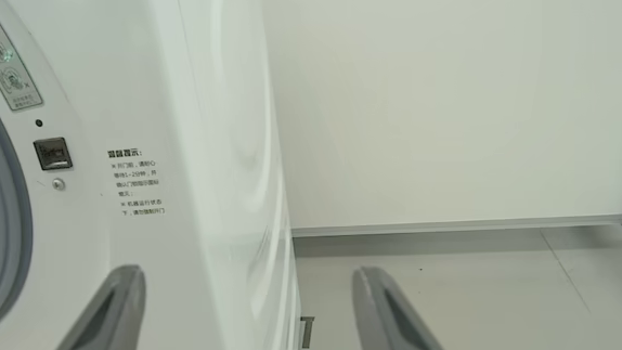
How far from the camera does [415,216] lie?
93.2 cm

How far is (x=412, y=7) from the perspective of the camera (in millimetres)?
816

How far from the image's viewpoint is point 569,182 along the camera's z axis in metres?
0.903

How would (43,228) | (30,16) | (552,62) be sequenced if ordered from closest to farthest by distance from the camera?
1. (30,16)
2. (43,228)
3. (552,62)

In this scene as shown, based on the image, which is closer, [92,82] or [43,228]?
[92,82]

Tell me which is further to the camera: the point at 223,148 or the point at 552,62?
the point at 552,62

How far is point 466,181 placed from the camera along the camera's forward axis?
906mm

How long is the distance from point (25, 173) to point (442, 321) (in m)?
0.654

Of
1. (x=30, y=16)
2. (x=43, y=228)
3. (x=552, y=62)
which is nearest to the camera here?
(x=30, y=16)

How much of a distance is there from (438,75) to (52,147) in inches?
25.26

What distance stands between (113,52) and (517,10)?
0.667m

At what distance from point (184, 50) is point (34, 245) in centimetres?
16.6

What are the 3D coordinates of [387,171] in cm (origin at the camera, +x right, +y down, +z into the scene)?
(11.5, -0.4, 90.5)

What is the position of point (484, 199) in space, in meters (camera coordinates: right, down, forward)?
(0.271, 0.043, 0.918)

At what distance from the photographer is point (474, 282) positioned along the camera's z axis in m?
0.905

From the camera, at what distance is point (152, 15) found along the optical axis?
280 millimetres

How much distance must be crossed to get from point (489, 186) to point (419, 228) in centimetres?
12.4

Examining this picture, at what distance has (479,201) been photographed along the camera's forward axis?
918 mm

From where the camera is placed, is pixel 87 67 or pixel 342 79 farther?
pixel 342 79

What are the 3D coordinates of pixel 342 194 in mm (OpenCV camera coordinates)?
(46, 33, 922)

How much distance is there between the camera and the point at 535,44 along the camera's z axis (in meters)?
0.832

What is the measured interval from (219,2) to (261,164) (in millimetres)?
173

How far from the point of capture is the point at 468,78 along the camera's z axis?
2.785ft
